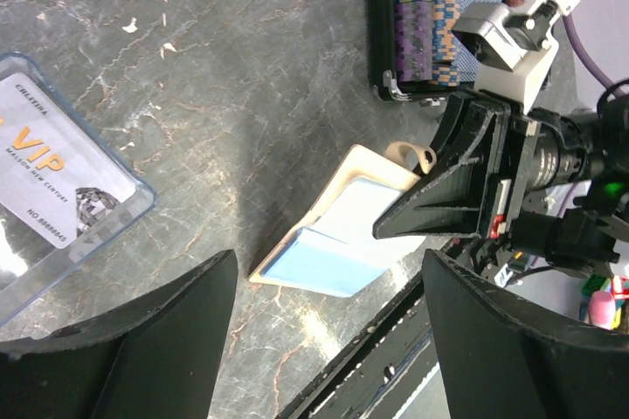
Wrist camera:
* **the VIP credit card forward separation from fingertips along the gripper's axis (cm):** 7
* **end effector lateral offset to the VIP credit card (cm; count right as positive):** -17
